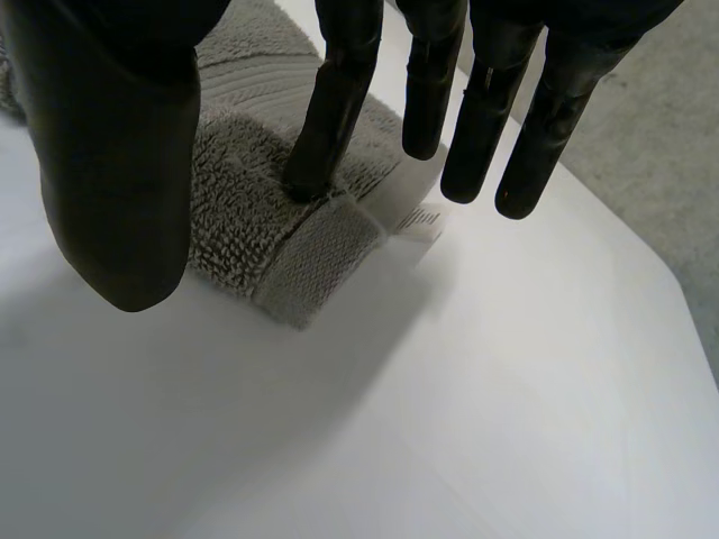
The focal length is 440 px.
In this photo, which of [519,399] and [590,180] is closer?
[519,399]

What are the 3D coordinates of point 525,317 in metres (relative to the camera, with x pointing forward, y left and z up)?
(0.241, -0.093, -0.028)

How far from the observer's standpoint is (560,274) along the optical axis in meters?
0.30

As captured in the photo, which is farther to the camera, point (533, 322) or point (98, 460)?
point (533, 322)

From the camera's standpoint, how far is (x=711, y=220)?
53.5 centimetres

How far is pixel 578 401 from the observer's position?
0.22 meters

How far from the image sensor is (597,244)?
41.5cm

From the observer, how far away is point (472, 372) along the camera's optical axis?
18.8cm

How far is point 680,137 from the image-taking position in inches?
20.29

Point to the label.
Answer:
[418,220]

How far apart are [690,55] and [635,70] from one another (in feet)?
0.17

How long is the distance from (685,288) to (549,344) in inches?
18.57

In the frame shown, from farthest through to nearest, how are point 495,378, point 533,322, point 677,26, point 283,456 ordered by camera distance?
point 677,26 > point 533,322 > point 495,378 > point 283,456

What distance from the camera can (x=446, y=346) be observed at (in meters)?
0.19

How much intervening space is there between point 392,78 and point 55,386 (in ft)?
1.19

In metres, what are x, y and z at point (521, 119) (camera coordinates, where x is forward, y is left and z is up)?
(0.576, -0.218, 0.192)

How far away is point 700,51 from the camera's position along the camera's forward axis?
478 mm

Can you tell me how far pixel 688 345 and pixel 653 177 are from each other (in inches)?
9.55
